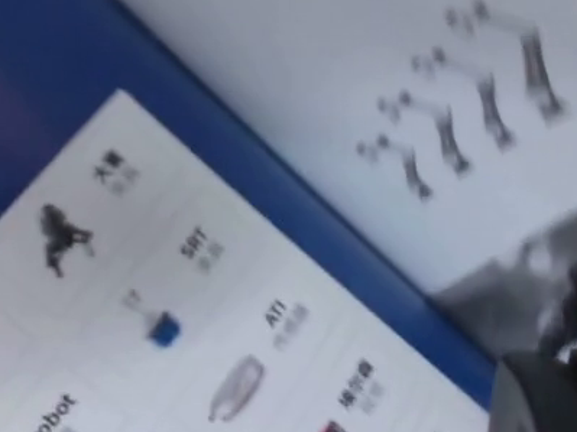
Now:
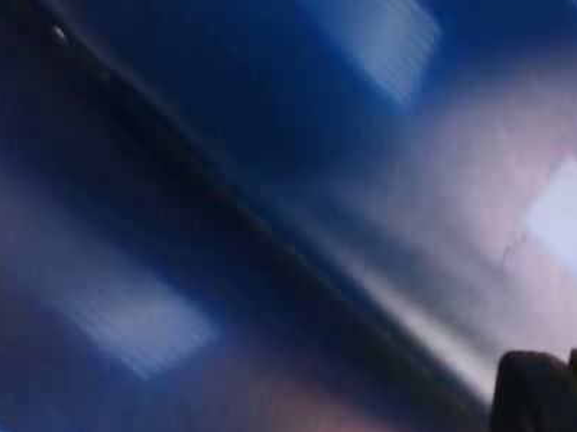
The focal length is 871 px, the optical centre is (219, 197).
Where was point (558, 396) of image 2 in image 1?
on the gripper
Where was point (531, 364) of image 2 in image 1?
on the gripper
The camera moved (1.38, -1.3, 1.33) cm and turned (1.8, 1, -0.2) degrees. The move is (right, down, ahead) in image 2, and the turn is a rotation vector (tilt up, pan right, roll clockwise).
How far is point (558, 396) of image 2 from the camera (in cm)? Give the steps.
In image 1: it moves with the camera, so can't triangulate
Depth ≈ 9.6 cm
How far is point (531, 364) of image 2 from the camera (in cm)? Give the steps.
In image 1: it moves with the camera, so can't triangulate
Depth ≈ 10.6 cm
